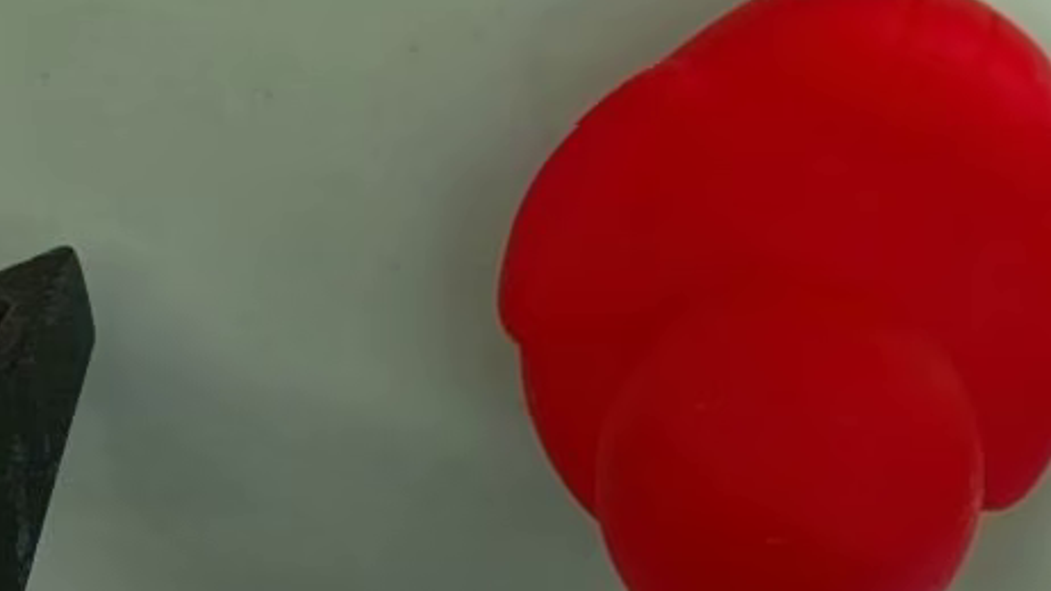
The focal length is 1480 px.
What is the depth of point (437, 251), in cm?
13.2
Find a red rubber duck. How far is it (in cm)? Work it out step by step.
Location: (797, 273)
Opposite edges: (689, 39), (954, 575)
Size in pixels = sqrt((954 - 689)^2 + (575 - 39)^2) = 598 px
Physical size: about 4.3 cm
Distance = focal length * physical size / size in pixels = 1480 * 4.3 / 598 = 10.6 cm
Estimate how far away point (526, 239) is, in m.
0.11
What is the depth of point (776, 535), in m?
0.10
